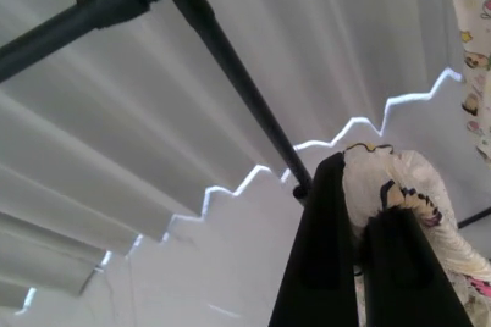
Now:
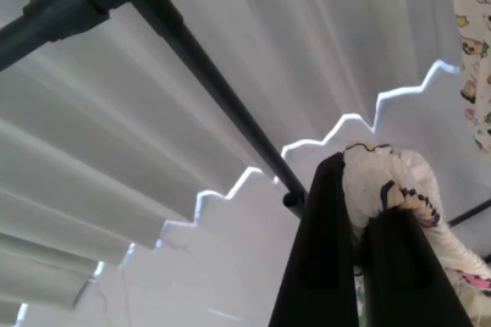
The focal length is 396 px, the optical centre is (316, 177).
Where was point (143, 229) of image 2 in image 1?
[151, 221]
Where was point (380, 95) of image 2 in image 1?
[389, 100]
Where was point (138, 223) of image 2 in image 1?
[146, 215]
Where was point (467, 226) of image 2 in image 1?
[470, 231]
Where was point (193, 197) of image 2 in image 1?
[201, 191]
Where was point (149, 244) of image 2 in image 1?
[156, 237]
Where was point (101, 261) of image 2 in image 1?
[109, 251]
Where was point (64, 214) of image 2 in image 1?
[76, 202]
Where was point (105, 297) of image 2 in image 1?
[110, 286]
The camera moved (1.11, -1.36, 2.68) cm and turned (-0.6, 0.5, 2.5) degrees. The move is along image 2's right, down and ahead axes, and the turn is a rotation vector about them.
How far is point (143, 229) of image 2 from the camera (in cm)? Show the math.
Same point in image 1: (151, 221)
Lens distortion: small
Without the rotation = (151, 221) rotated by (0.6, -0.5, -2.5) degrees = (149, 224)
Disparity in x = 149 - 143 = 6 px, too small to triangulate
Depth by eye ≈ 145.9 cm
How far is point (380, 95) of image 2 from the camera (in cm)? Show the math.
Same point in image 1: (389, 100)
Lens distortion: small
Without the rotation = (389, 100) rotated by (0.6, -0.5, -2.5) degrees = (382, 93)
Disparity in x = 382 - 380 = 2 px, too small to triangulate
Depth by eye ≈ 147.1 cm
